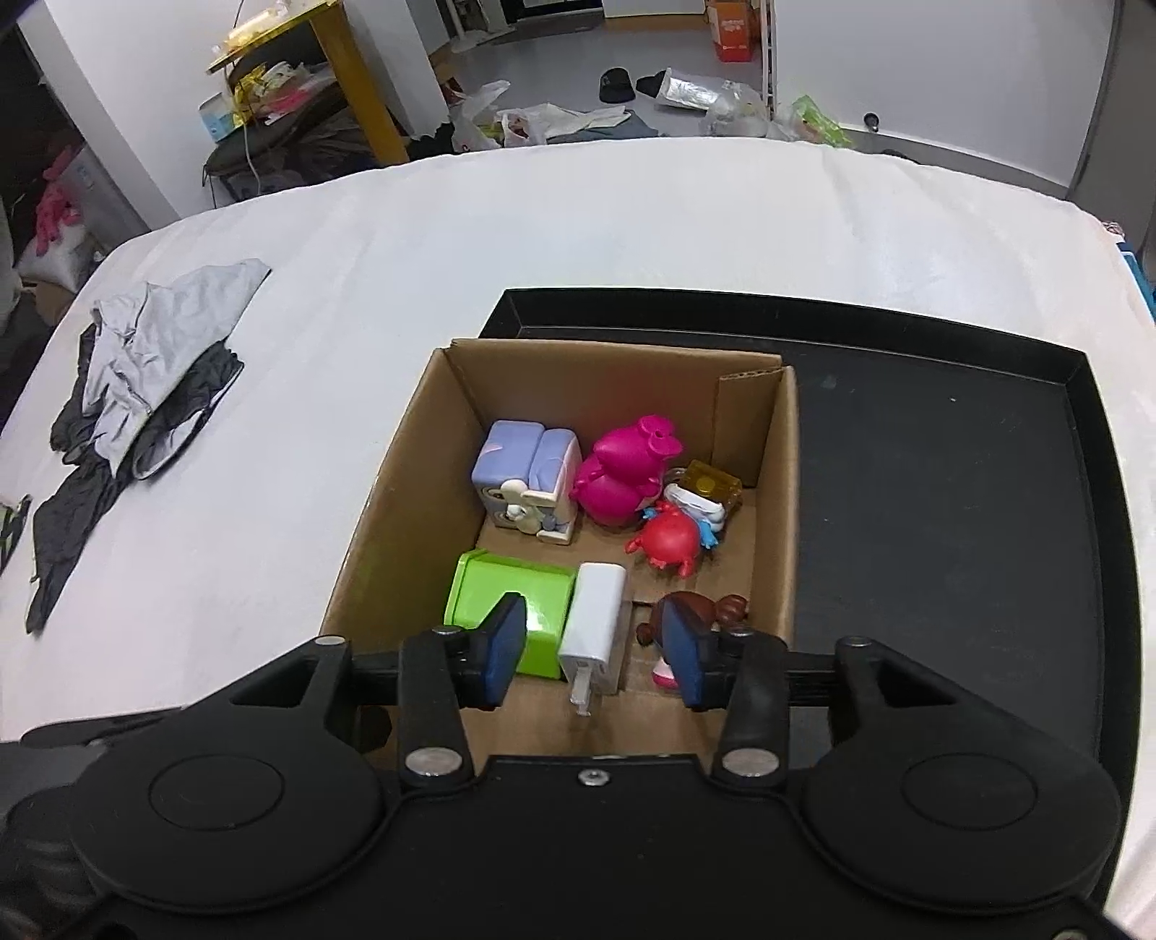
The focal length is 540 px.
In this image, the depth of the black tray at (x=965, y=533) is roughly 238 mm.
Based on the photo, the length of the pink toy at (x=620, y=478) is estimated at 56 mm.
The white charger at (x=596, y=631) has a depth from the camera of 204 mm.
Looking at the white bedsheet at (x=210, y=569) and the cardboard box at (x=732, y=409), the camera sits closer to the cardboard box.
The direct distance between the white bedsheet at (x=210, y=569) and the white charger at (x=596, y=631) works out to 308 mm.
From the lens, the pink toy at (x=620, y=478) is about 234 mm away.
